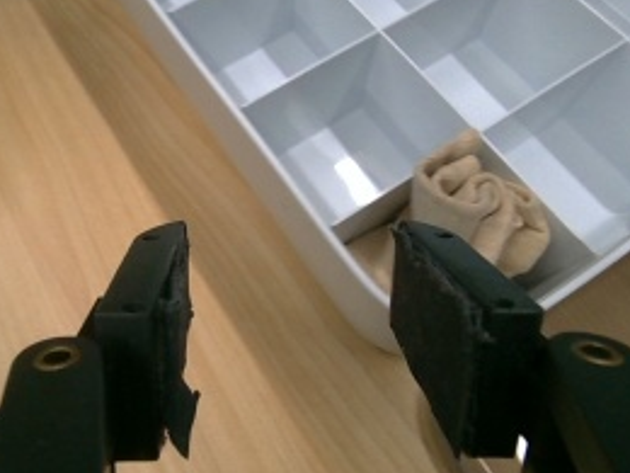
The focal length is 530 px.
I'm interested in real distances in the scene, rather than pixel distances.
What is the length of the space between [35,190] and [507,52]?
0.835ft

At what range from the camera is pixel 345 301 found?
21.2 cm

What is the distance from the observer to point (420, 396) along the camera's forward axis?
0.23m

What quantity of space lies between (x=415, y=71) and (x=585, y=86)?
0.09 metres

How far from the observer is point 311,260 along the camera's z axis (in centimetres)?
22.2

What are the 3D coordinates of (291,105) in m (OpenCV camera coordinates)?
(-0.011, -0.058, 0.232)

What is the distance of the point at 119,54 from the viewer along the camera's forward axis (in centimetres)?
28.5

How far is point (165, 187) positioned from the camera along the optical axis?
25.8cm

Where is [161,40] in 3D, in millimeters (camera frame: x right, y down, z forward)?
(-71, -90, 233)

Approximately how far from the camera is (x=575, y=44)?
9.97 inches

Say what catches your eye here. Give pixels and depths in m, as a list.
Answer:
- cloth [478, 209]: 0.186 m

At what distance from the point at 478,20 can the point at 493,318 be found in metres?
0.25

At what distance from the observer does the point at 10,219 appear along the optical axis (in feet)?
0.81

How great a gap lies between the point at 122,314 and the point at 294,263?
0.598 ft

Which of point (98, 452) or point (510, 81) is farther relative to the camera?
point (510, 81)

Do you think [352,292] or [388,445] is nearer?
[352,292]

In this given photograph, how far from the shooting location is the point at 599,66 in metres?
0.24

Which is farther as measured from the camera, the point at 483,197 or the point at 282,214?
the point at 282,214
